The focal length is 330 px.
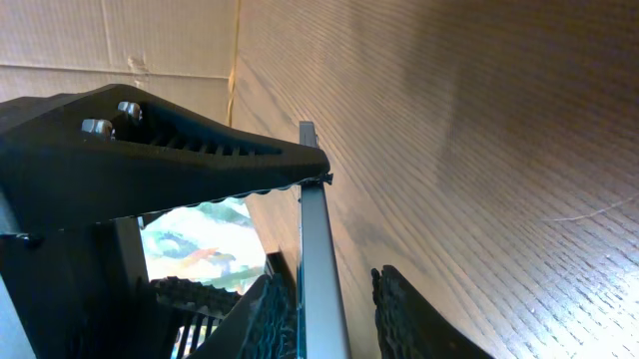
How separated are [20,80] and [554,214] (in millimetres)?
735

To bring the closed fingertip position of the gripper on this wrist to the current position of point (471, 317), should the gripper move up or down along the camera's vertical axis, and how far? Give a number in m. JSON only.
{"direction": "down", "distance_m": 0.045}

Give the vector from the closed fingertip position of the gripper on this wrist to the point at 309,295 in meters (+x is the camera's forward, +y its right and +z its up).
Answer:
(-0.023, -0.001, 0.009)

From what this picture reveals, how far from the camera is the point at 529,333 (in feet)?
0.506

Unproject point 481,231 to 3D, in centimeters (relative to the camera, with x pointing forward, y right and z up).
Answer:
(17.4, 8.9, -2.9)

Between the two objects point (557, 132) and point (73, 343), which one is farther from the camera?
point (557, 132)

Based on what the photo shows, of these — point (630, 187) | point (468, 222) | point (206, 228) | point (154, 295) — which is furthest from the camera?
point (206, 228)

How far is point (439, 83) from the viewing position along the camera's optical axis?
0.632 feet

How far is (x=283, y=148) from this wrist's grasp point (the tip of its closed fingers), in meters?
0.046

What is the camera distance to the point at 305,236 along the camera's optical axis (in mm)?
83

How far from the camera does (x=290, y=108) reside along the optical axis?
0.404 m

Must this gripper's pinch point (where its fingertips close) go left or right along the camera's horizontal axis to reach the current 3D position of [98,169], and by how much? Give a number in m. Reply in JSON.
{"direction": "left", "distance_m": 0.045}

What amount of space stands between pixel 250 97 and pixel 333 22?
0.300 m

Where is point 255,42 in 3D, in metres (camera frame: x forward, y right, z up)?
(0.519, -0.099, 0.218)

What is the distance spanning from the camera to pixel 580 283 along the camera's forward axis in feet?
0.439

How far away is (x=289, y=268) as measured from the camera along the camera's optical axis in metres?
0.449

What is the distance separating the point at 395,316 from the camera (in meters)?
0.069

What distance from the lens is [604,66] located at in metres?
0.122

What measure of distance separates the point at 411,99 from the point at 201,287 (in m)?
0.169

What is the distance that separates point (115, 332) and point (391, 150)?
0.192m

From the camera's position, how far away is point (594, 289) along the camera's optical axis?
130 millimetres

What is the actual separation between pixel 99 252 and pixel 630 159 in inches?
7.66

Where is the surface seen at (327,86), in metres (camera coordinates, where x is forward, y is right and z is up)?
(0.315, 0.011, 0.089)

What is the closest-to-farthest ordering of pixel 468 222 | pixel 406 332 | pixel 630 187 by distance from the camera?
1. pixel 406 332
2. pixel 630 187
3. pixel 468 222

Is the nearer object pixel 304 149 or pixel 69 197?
pixel 69 197

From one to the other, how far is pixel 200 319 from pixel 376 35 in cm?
21.9

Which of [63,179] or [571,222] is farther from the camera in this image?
[571,222]
